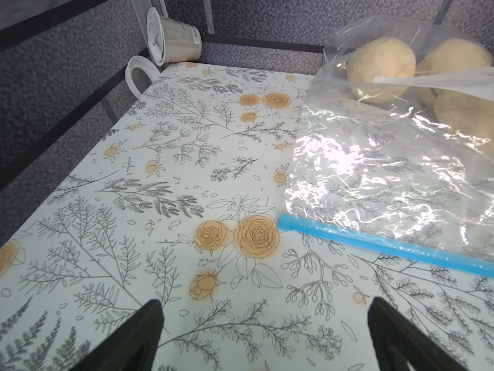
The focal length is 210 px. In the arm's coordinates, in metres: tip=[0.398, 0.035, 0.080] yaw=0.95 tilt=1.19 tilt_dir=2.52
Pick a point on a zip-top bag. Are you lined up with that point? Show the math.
Zip-top bag: pixel (381, 170)
Where the gripper would land if lowered vertically: (261, 335)
Gap right in the picture ≈ 0.103 m
Gap up in the picture ≈ 0.107 m
Picture right, in the arm's axes = (cos(yaw), sin(yaw)) = (cos(0.95), sin(0.95)) = (0.582, 0.813)
Picture up, in the arm's axes = (-sin(yaw), cos(yaw)) = (-0.813, 0.582)
Move = gap right × picture right + gap up × picture up = 0.103 × (0.582, 0.813) + 0.107 × (-0.813, 0.582) = (-0.027, 0.146) m
Goal = tip + move = (0.398, 0.035) + (-0.027, 0.146) = (0.371, 0.181) m
Length of the move = √((-0.027)² + 0.146²) = 0.148 m
Lined up (within 0.02 m)? 0.148 ≥ 0.02, so no
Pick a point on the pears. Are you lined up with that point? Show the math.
Pears: pixel (381, 65)
Where the gripper would land if lowered vertically: (261, 335)
Gap right in the picture ≈ 0.144 m
Gap up in the picture ≈ 0.251 m
Picture right, in the arm's axes = (cos(yaw), sin(yaw)) = (cos(0.95), sin(0.95)) = (0.582, 0.813)
Picture up, in the arm's axes = (-sin(yaw), cos(yaw)) = (-0.813, 0.582)
Move = gap right × picture right + gap up × picture up = 0.144 × (0.582, 0.813) + 0.251 × (-0.813, 0.582) = (-0.120, 0.263) m
Goal = tip + move = (0.398, 0.035) + (-0.120, 0.263) = (0.278, 0.298) m
Length of the move = √((-0.120)² + 0.263²) = 0.289 m
Lined up (within 0.02 m)? 0.289 ≥ 0.02, so no
